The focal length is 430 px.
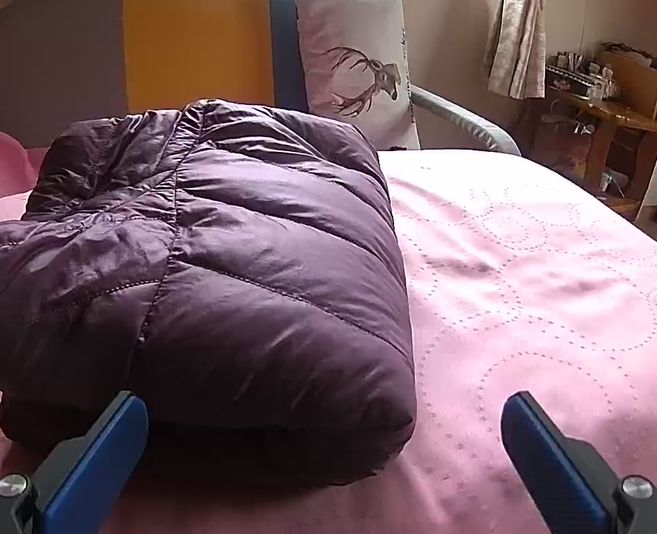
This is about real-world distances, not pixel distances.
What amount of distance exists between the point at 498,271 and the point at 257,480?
0.328 m

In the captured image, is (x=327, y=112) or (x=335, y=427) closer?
(x=335, y=427)

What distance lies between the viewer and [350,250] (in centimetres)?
22.4

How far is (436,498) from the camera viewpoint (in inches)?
8.99

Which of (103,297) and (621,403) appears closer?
(103,297)

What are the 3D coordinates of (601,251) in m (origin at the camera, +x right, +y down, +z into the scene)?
(0.361, -0.023, 0.489)

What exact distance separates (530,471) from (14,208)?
620 mm

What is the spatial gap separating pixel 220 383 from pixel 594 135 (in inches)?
78.97

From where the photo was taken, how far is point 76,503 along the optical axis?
0.234ft

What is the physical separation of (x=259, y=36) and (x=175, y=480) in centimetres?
110.9

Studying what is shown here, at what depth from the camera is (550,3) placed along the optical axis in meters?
1.588

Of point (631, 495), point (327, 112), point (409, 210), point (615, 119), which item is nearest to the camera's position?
point (631, 495)

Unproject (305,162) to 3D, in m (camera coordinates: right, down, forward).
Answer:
(-0.016, -0.074, 0.298)

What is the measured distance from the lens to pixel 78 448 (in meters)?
0.083

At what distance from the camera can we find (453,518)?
0.714 ft

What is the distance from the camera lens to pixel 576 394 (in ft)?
0.971

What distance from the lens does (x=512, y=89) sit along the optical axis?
1551mm

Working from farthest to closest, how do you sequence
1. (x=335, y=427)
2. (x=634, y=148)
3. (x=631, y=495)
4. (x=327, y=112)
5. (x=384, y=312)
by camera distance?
1. (x=634, y=148)
2. (x=327, y=112)
3. (x=384, y=312)
4. (x=335, y=427)
5. (x=631, y=495)

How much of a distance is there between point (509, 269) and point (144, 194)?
0.369 m

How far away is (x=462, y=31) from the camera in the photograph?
1.545 meters

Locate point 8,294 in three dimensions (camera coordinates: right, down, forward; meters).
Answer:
(-0.125, 0.010, 0.134)

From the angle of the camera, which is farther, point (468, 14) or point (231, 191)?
point (468, 14)

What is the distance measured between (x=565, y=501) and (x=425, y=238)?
40.7 cm
